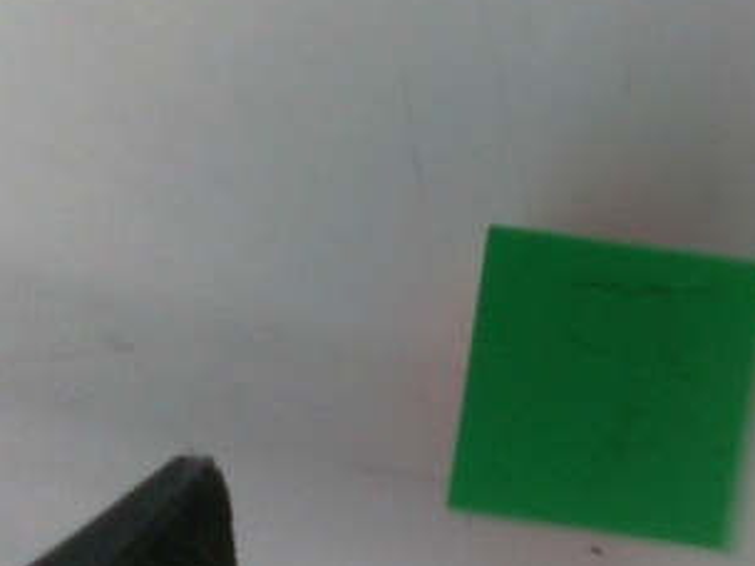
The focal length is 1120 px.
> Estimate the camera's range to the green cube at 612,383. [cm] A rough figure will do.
19 cm.
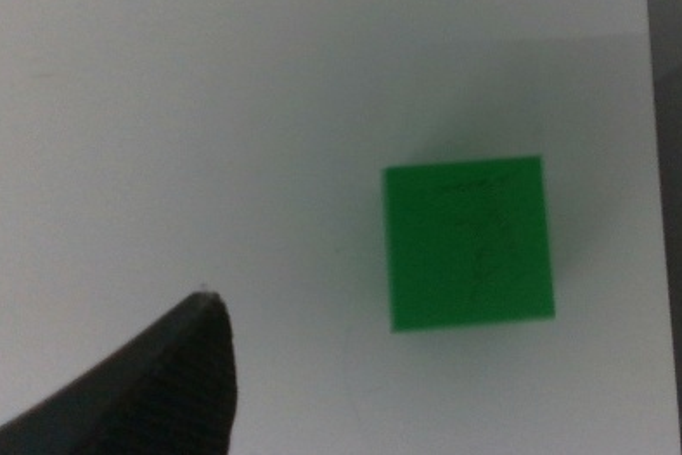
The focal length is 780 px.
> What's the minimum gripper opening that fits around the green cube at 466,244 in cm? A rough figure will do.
5 cm.
